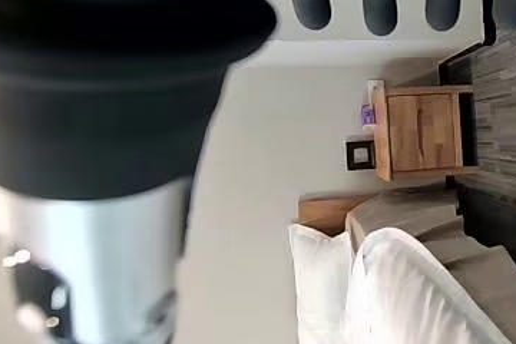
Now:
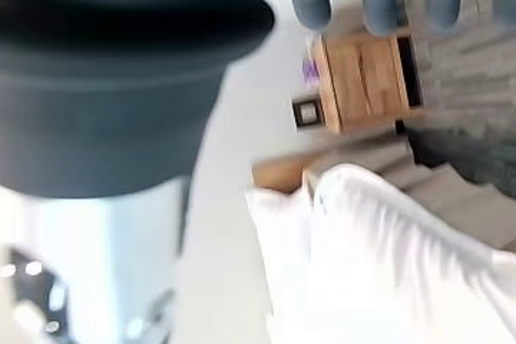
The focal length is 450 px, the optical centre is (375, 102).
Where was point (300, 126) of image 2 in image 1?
[350, 168]
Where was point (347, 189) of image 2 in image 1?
[393, 253]
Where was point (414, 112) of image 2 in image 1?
[467, 171]
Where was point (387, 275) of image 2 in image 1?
out of view
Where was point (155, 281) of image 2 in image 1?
on the gripper
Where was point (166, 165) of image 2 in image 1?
on the gripper
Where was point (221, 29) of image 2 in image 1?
on the gripper
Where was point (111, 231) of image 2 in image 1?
on the gripper
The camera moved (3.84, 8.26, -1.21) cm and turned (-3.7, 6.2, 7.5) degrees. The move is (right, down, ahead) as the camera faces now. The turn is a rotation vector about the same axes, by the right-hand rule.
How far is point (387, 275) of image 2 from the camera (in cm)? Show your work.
Same point in image 1: out of view, so can't triangulate
Depth by eye ≈ 73.6 cm
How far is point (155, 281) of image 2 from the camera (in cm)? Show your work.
Same point in image 1: it moves with the camera, so can't triangulate
Depth by eye ≈ 11.4 cm
